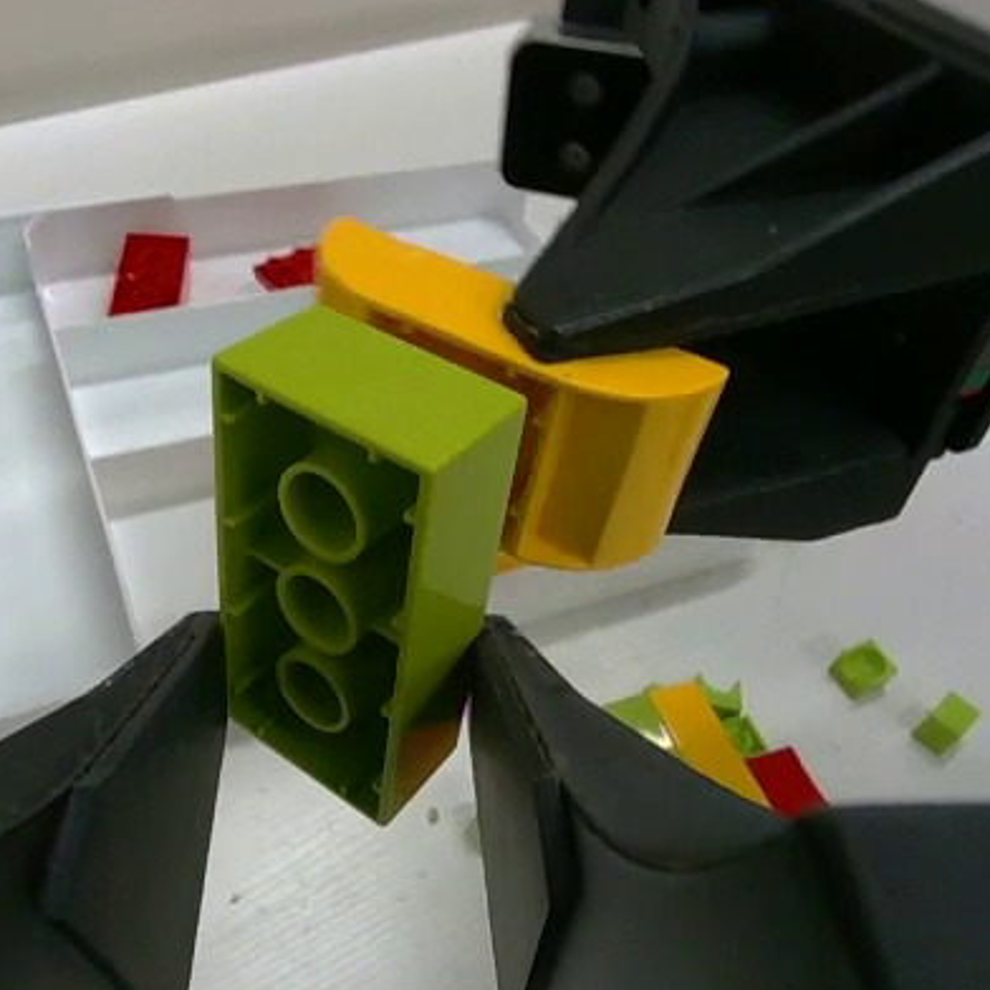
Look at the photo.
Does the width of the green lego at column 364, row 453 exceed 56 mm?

no

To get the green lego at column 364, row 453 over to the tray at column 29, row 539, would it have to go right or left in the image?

left

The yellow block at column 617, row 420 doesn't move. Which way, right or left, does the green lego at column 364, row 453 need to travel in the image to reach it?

right

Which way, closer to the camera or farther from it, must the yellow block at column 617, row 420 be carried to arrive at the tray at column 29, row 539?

farther

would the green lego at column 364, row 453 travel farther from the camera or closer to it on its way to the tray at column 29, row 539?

farther

